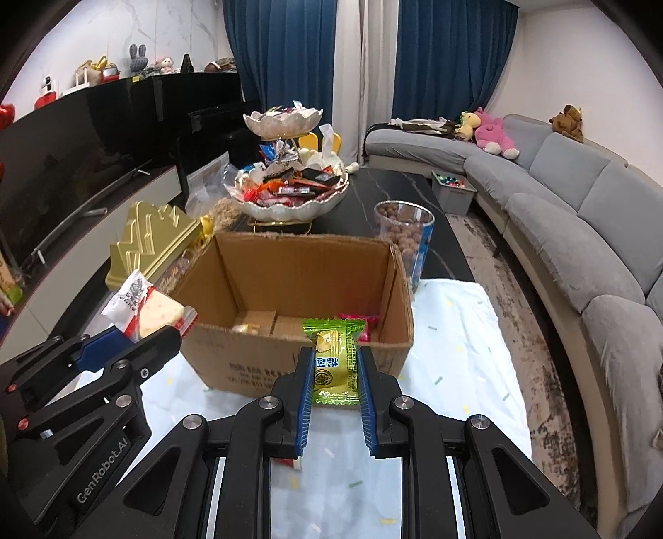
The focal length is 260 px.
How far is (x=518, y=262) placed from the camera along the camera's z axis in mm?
1165

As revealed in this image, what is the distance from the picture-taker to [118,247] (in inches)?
11.30

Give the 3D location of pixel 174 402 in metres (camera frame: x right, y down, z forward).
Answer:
(-0.223, 0.163, 0.276)

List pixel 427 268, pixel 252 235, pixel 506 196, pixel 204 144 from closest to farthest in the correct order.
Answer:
pixel 252 235 < pixel 427 268 < pixel 506 196 < pixel 204 144

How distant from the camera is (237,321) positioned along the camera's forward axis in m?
0.381

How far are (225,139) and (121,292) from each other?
2.026m

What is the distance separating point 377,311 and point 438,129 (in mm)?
2046

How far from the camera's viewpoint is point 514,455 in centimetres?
4.7

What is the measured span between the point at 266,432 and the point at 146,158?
2042mm

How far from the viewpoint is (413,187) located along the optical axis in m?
0.853

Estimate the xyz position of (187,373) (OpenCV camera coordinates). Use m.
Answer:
(-0.217, 0.130, 0.312)

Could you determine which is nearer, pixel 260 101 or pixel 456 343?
pixel 456 343

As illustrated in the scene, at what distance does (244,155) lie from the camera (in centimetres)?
198.0

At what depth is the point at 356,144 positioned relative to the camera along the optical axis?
7.499 feet

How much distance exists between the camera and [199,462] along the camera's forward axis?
0.052 m

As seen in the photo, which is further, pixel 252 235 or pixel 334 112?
pixel 334 112

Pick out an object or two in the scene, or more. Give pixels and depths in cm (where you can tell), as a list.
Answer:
- green-wrapped snack [334,365]: 11.2 cm
- grey sofa [580,232]
- cake [145,309]: 12.5 cm
- open cardboard box [259,360]: 21.9 cm

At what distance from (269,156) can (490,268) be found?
1173 mm
